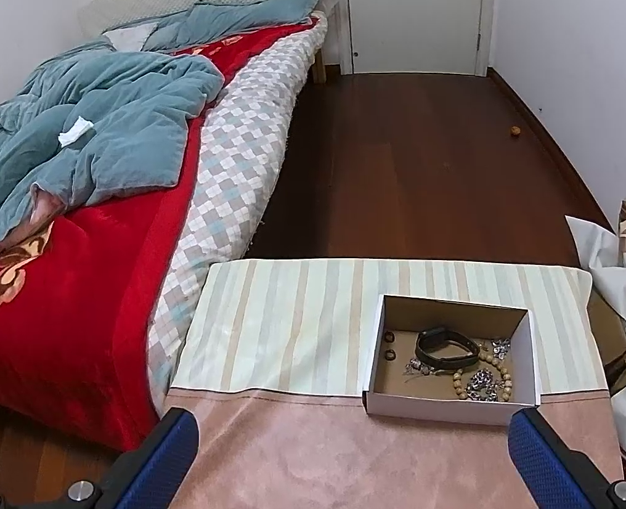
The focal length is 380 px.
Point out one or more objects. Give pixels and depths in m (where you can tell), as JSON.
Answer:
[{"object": "open white cardboard box", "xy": [447, 412], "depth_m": 0.347}, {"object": "wooden bead bracelet", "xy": [503, 372]}, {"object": "bed", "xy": [59, 264], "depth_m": 0.564}, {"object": "black watch", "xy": [444, 346], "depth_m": 0.437}]

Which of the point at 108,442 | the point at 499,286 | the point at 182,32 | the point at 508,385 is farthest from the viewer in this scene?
the point at 182,32

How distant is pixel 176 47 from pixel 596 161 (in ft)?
6.348

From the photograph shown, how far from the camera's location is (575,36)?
1033mm

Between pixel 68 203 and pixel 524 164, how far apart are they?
1621 mm

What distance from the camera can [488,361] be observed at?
411 millimetres

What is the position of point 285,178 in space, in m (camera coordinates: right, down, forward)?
(-0.112, -0.305, 1.495)

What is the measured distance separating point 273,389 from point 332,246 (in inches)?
31.92

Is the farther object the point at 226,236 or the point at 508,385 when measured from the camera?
the point at 226,236

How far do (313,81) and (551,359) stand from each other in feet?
7.169

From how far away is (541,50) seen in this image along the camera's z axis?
1349 millimetres

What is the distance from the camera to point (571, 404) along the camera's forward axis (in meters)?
0.354

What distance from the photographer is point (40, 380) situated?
0.496 metres

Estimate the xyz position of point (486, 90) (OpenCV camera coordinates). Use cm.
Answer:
(99.8, -101.2, 194.5)

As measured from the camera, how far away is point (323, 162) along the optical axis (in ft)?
5.049

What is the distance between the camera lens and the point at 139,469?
0.248 ft

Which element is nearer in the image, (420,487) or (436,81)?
(420,487)

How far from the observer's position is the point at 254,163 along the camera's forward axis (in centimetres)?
76.7
